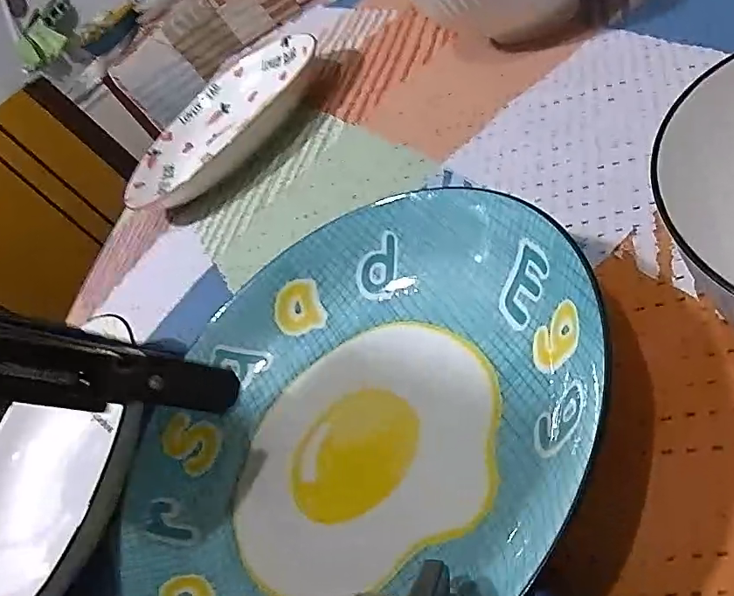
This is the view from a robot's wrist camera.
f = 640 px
The spot at (243, 544) lies at roughly 9.0 in from the camera.
The spot at (347, 359) lies at roughly 10.1 in from the camera.
The yellow chair at (2, 210) lies at roughly 28.5 in from the camera.
The white plate at (47, 498) lies at roughly 14.3 in from the camera.
The pink-patterned plate at (222, 121) lies at roughly 22.8 in from the camera.
The spot at (120, 369) lies at roughly 8.1 in from the camera.
The z-distance from the camera to the spot at (602, 170) is 9.9 in.
